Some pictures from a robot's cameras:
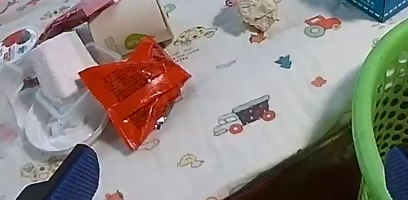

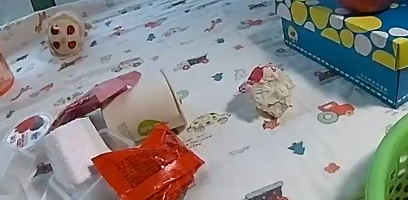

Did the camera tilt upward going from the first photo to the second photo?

yes

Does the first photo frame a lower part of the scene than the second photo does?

yes

